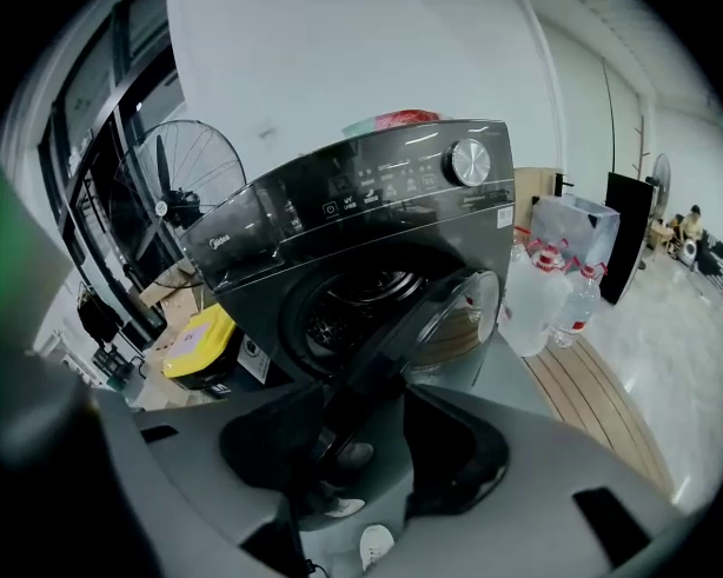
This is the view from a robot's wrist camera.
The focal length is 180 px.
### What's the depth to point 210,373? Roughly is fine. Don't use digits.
Forty-eight centimetres.

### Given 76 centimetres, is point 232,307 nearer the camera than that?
Yes.

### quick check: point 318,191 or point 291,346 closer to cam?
Point 318,191.

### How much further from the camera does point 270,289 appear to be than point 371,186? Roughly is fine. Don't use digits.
Eight centimetres.

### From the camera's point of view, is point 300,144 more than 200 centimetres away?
No.

